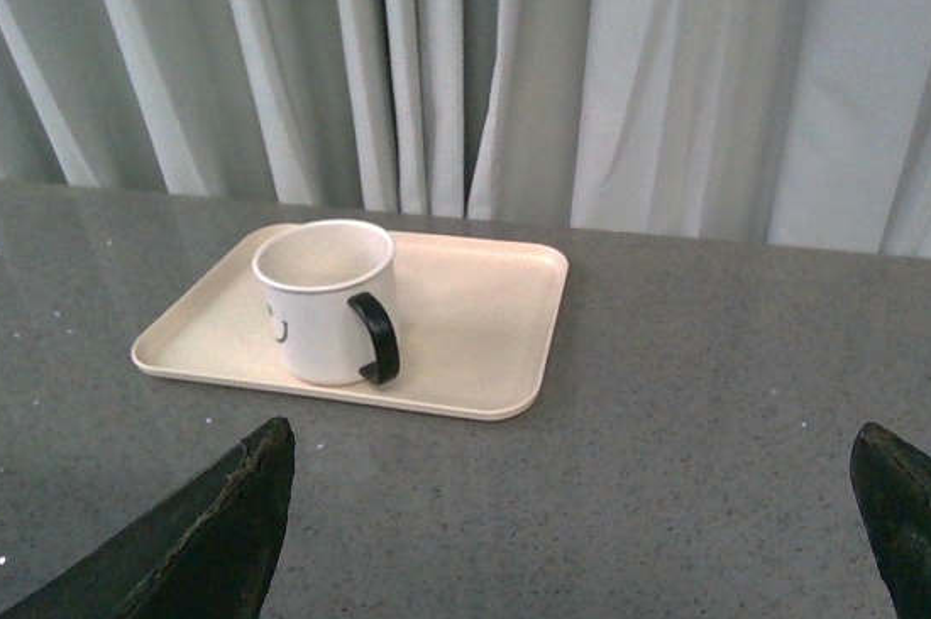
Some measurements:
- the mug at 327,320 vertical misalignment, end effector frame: 7in down.
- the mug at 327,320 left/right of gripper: Left.
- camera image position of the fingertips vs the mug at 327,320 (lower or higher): Lower.
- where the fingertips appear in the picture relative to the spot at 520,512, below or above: Above.
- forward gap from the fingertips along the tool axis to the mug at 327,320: 12in.
